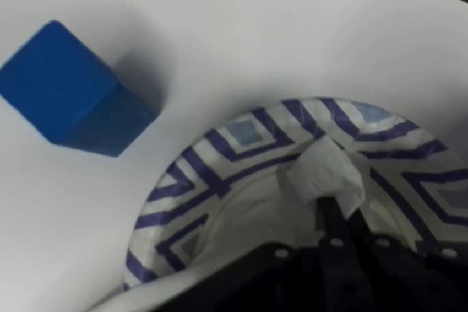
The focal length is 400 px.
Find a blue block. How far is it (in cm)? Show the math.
Pixel: (65, 87)
Edges: (39, 132), (105, 63)
Size in pixels = sqrt((105 - 39)**2 + (132 - 63)**2) = 95 px
Physical size ~ 3.0 cm
Depth = focal length * physical size / size in pixels = 400 * 3.0 / 95 = 12.6 cm
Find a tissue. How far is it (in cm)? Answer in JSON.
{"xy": [326, 173], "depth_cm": 17.0}
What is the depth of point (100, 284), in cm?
19.3
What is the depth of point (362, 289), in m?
0.097
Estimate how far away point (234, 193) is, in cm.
18.6
